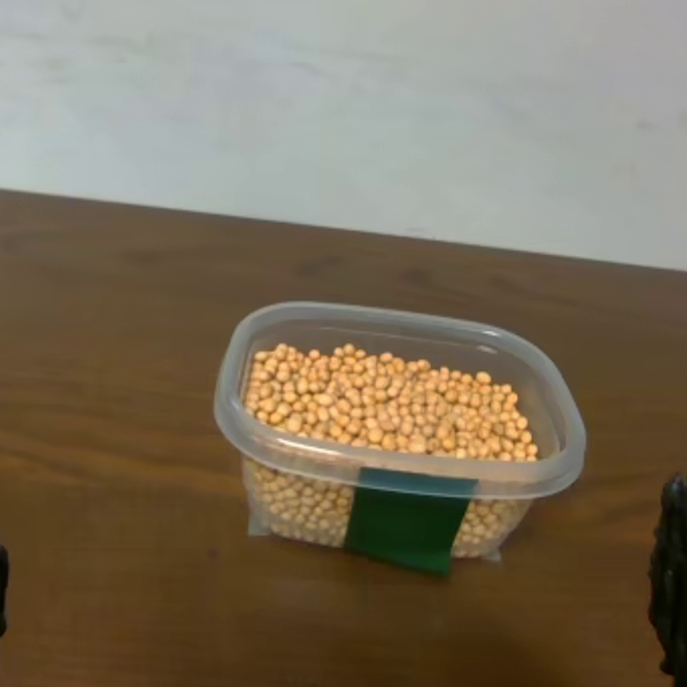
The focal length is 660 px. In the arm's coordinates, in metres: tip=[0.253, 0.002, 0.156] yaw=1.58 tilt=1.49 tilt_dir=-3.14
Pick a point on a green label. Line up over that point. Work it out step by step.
Green label: pixel (403, 530)
Going straight down, the gripper lands: below the picture
Error right in the picture ≈ 0.050 m
Error up in the picture ≈ 0.137 m
Picture right, in the arm's axes = (cos(yaw), sin(yaw)) = (cos(1.58), sin(1.58)) = (-0.009, 1.000)
Picture up, in the arm's axes = (-sin(yaw), cos(yaw)) = (-1.000, -0.009)
Move = error right * picture right + error up * picture up = 0.050 * (-0.009, 1.000) + 0.137 * (-1.000, -0.009) = (-0.137, 0.049) m
Goal = tip + move = (0.253, 0.002) + (-0.137, 0.049) = (0.116, 0.051) m
Distance to move = sqrt((-0.137)^2 + 0.049^2) = 0.145 m
Already lined up (within 0.02 m)? 0.145 >= 0.02, so no
